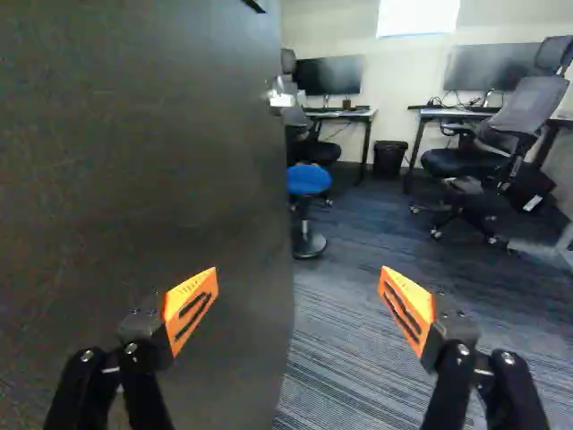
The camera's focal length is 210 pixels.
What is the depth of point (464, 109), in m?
2.034
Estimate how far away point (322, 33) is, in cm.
234.4
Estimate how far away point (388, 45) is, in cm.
216.6
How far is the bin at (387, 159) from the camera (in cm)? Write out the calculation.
True span ~ 32.9 cm
Edges: (374, 159), (402, 160)
Span in the image = sqrt((402 - 374)**2 + (160 - 159)**2) = 28 px
Distance = focal length * true span / span in the image = 210 * 32.9 / 28 = 246.8 cm
